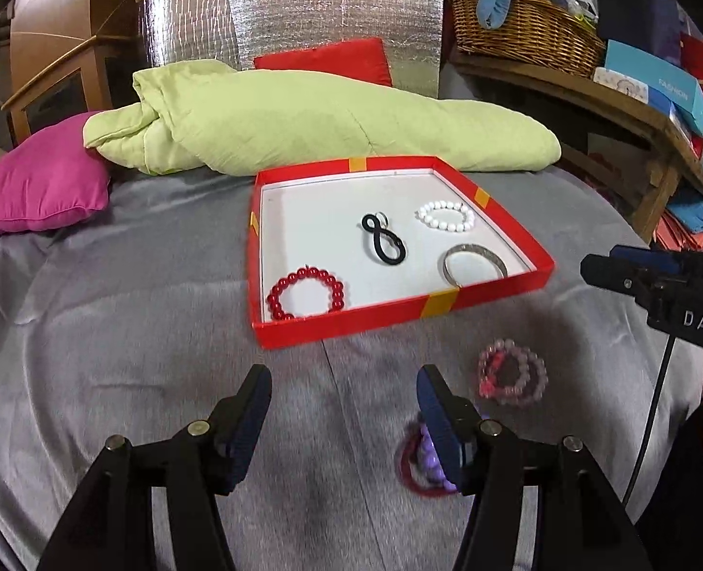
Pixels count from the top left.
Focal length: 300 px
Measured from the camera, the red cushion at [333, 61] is 72 centimetres away.
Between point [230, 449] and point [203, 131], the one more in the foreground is point [230, 449].
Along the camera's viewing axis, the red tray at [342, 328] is 21 centimetres out.
